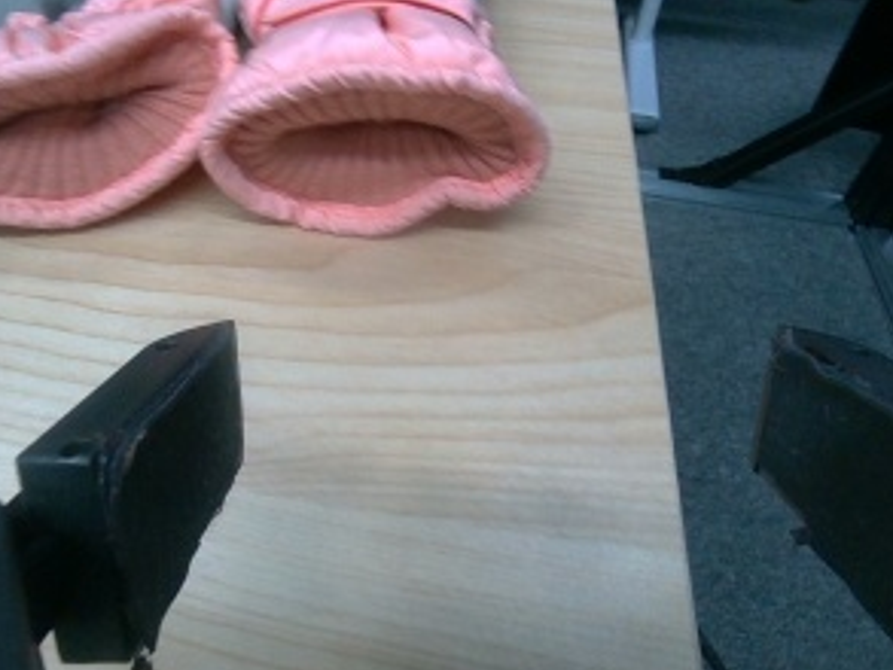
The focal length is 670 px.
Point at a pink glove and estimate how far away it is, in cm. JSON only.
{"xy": [376, 126], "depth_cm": 19.9}
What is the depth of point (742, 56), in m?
1.590
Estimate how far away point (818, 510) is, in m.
0.081
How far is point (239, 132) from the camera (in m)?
0.182
